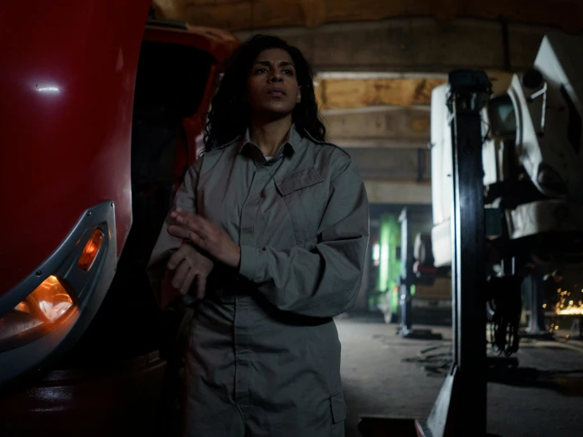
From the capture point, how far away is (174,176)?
2.83 metres

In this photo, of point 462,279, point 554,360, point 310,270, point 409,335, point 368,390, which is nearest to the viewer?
point 310,270

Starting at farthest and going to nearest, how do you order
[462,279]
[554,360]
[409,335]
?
[409,335] > [554,360] > [462,279]

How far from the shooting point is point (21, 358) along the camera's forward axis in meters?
1.18

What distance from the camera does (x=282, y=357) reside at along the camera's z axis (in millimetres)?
1120

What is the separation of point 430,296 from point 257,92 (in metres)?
9.87

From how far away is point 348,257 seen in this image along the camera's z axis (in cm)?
113

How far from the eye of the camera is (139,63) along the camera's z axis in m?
2.93

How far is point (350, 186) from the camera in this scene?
1246mm

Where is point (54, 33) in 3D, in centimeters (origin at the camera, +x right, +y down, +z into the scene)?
(-65, -51, 131)

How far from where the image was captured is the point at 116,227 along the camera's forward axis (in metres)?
1.42

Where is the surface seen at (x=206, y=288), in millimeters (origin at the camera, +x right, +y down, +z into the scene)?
(-214, 176, 1213)

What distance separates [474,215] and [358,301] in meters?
13.0

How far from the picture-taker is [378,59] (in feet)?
21.6

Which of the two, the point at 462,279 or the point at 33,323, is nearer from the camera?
the point at 33,323

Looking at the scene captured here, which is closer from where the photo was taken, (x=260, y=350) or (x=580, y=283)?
(x=260, y=350)

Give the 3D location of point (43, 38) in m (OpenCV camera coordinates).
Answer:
(-0.67, -0.49, 1.29)

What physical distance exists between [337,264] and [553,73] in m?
3.80

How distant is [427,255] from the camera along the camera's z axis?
8047 mm

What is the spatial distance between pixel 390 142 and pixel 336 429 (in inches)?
366

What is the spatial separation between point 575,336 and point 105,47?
302 inches

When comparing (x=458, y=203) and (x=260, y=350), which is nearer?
(x=260, y=350)

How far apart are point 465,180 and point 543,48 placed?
7.99ft
